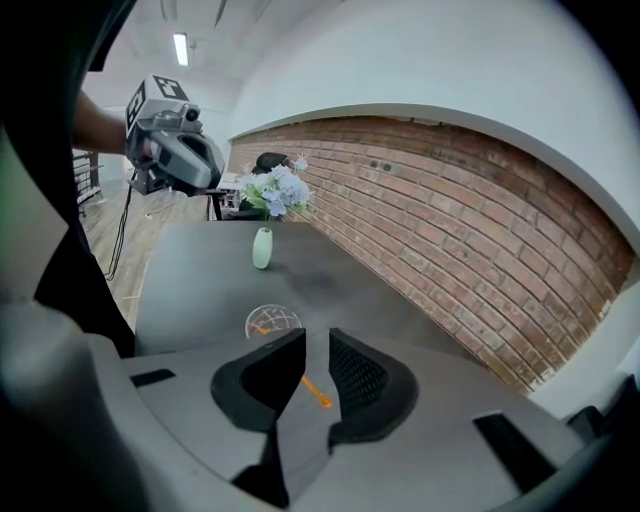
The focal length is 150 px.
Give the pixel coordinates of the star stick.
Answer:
(325, 401)

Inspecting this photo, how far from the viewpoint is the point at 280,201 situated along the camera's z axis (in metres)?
0.297

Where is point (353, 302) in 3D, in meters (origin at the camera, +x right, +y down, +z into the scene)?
(0.107, 0.147, 0.466)

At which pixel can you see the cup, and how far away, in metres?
(273, 323), 0.320 metres

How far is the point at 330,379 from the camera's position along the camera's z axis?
250mm

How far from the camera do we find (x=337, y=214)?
0.820 m

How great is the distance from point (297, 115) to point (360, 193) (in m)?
0.734

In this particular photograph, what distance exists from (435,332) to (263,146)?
2.161 metres

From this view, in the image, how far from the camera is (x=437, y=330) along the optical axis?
0.441m

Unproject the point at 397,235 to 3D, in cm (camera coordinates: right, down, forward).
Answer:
(32.0, -8.4, 59.0)

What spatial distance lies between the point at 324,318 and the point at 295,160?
3.797ft

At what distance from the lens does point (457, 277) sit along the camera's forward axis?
427 millimetres

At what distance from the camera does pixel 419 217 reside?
1.687 ft

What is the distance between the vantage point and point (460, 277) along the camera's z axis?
419 millimetres

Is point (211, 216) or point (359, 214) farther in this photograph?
point (211, 216)

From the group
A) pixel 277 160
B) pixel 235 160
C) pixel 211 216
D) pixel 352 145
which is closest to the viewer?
pixel 352 145

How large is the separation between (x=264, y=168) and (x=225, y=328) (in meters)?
1.303

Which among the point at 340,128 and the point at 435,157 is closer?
the point at 435,157

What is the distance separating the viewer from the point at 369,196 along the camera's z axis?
66.3cm
